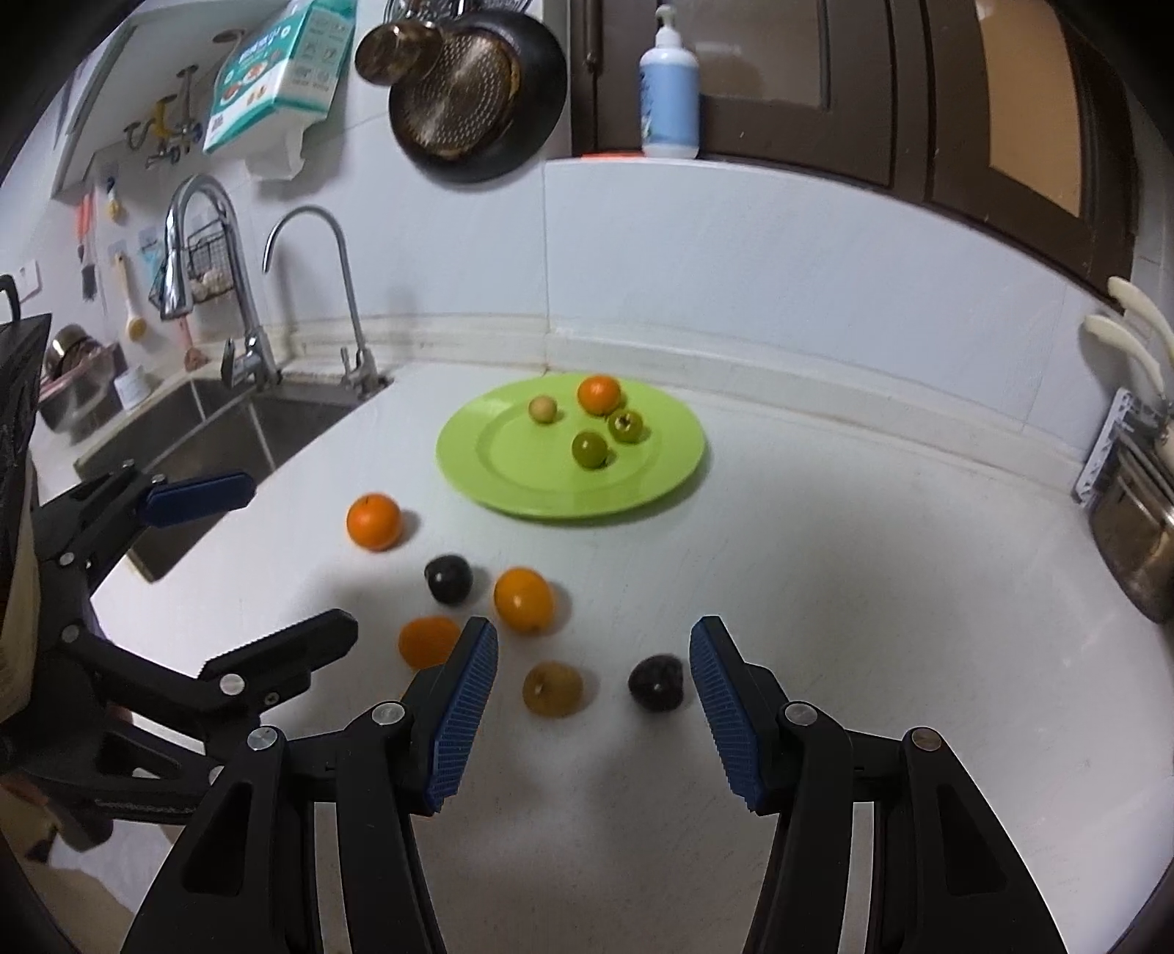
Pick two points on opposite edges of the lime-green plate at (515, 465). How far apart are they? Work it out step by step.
Physical size ~ 21.4 cm
Opposite edges: (436, 452), (704, 440)
Apparent size = sqrt((704 - 436)**2 + (452 - 440)**2) = 268 px
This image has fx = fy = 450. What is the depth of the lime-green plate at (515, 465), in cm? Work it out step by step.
Distance from the camera = focal length * physical size / apparent size = 450 * 21.4 / 268 = 35.9 cm
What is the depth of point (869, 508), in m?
0.32
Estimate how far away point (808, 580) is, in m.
0.26
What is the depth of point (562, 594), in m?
0.26
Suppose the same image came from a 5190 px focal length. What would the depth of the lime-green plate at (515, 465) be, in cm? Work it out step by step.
Distance from the camera = focal length * physical size / apparent size = 5190 * 21.4 / 268 = 414.4 cm
